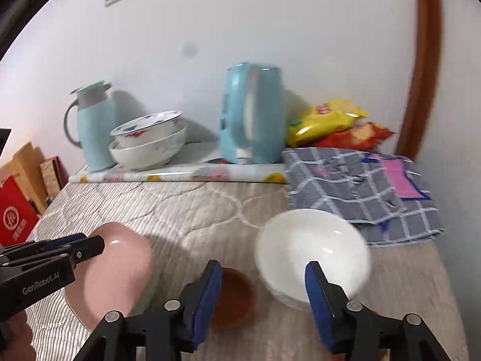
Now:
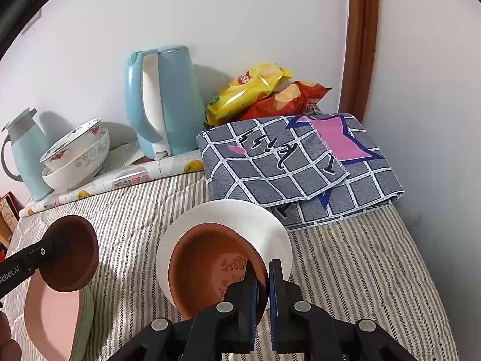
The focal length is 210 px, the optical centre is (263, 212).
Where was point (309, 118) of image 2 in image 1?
[377, 156]
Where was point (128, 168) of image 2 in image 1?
[208, 165]
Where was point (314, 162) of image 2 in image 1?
[379, 195]
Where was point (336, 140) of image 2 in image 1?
[397, 179]
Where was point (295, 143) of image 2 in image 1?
[366, 175]
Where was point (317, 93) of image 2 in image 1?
[383, 135]
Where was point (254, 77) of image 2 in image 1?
[334, 110]
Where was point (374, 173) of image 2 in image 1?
[424, 211]
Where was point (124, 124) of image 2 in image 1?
[200, 123]
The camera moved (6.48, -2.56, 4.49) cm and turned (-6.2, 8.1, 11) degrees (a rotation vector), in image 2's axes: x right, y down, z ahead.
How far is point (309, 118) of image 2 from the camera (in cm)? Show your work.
Match in image 1: (377, 156)
Lens distortion: too large to triangulate
Depth ~ 30.3 cm
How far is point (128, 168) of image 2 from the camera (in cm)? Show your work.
Match in image 1: (208, 165)
Lens distortion: too large to triangulate
Depth ~ 31.4 cm
